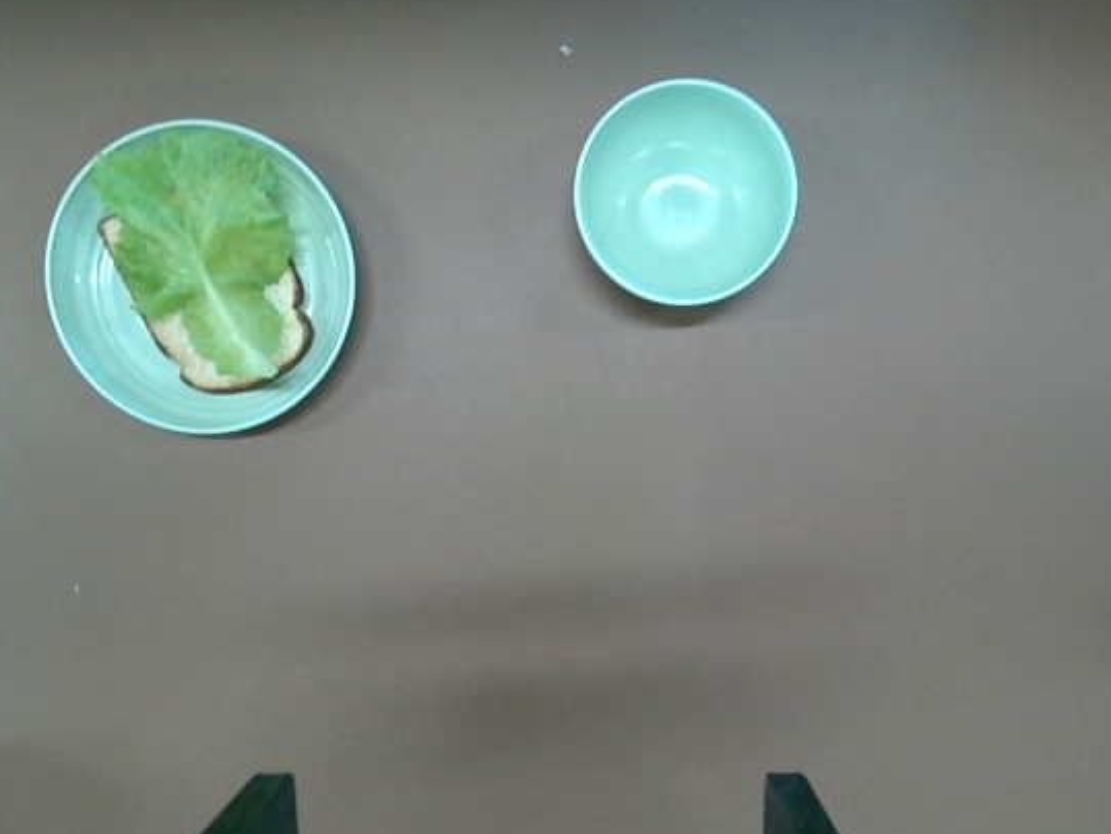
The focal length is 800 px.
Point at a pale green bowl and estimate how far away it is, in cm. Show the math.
Location: (684, 170)
Edges: (685, 79), (685, 304)
Apparent size = 304 - 79 = 225 px
Actual size ~ 13.4 cm
Distance = focal length * actual size / apparent size = 800 * 13.4 / 225 = 47.6 cm
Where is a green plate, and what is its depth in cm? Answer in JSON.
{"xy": [110, 345], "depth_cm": 52.5}
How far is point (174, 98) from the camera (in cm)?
52.9
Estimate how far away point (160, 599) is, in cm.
55.5
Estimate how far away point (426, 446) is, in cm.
54.9
